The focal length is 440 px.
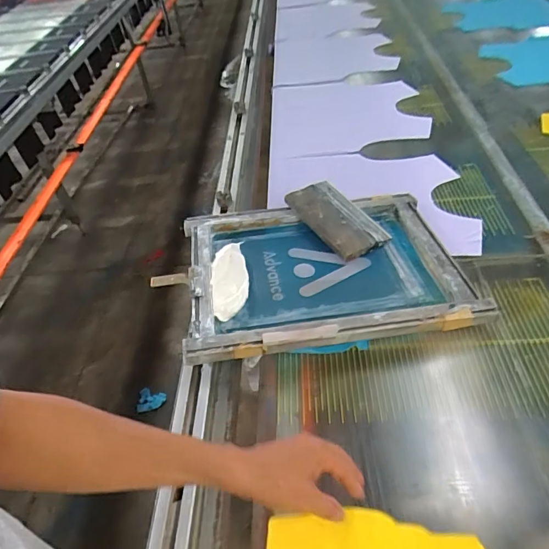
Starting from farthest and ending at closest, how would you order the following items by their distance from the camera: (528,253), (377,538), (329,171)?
(329,171) → (528,253) → (377,538)

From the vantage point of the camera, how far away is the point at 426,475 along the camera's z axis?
1.985 ft

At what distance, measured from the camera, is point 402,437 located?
0.650 m

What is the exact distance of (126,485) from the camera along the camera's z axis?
41.9cm

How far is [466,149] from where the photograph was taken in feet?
3.744

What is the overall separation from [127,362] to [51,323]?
38.7 centimetres

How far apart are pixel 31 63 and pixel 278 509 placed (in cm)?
173.4

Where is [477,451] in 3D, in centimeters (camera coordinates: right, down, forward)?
(28.3, 24.7, 61.4)

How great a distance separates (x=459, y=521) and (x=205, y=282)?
0.529 m

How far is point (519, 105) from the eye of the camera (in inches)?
50.34

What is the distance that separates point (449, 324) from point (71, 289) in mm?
1674

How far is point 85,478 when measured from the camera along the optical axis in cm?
40.6

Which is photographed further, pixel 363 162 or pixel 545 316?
pixel 363 162

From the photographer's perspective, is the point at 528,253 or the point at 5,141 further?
the point at 5,141

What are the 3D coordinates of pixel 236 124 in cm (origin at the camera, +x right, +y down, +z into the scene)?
(-11.4, -45.5, 134.2)

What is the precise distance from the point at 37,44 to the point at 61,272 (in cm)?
90.5

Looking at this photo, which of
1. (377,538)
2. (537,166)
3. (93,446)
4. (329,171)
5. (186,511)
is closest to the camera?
(93,446)

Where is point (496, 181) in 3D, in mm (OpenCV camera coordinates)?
(512, -214, 1019)

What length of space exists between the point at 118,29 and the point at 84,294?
1.203 m

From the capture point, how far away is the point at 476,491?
583 mm

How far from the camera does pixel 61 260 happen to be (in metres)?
2.000

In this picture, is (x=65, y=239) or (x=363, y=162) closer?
(x=363, y=162)

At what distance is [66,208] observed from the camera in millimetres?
2000
